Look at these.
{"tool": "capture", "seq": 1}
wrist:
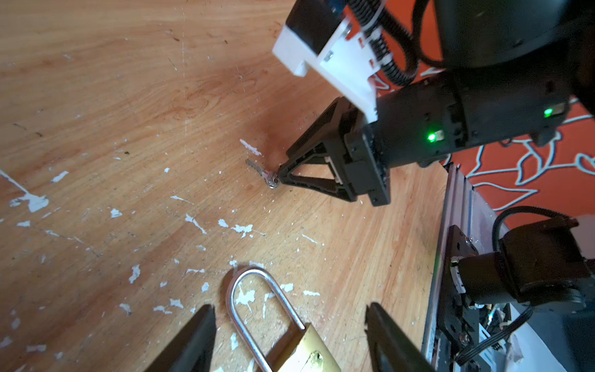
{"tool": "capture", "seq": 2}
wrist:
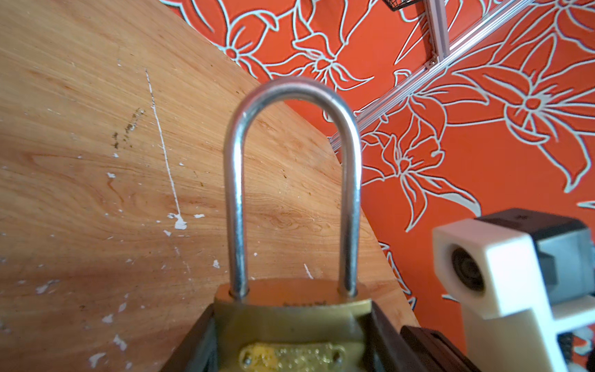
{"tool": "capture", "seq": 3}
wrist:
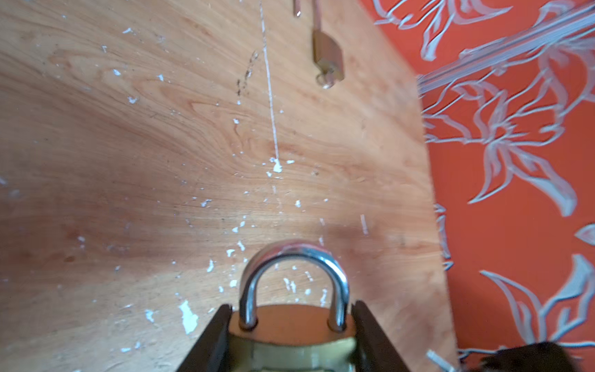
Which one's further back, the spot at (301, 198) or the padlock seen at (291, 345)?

The spot at (301, 198)

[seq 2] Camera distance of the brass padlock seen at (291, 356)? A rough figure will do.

About 76 mm

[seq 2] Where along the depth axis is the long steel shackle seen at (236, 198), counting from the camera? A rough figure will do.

About 77 mm

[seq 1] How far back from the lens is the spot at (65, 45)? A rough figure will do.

About 198 mm

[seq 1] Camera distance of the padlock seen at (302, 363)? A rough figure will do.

About 187 mm

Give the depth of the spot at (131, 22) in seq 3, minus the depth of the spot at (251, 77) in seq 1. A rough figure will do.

-158 mm

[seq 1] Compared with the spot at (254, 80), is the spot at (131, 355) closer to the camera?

Yes

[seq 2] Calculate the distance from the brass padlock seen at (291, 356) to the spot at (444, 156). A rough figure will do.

About 711 mm

